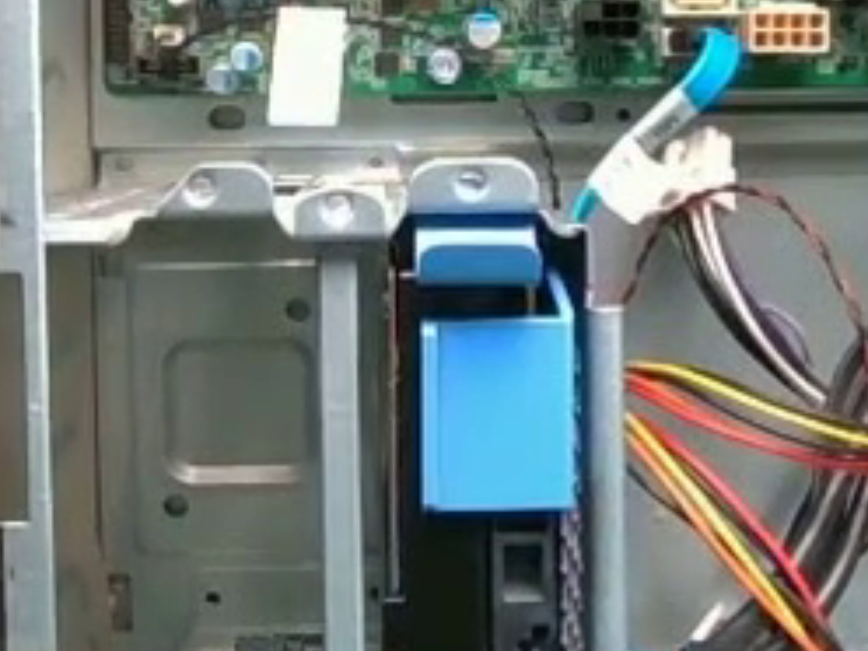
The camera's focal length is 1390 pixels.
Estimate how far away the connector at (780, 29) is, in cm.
31.6
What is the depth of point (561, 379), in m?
0.19
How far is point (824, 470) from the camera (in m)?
0.29
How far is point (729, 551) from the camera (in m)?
0.27
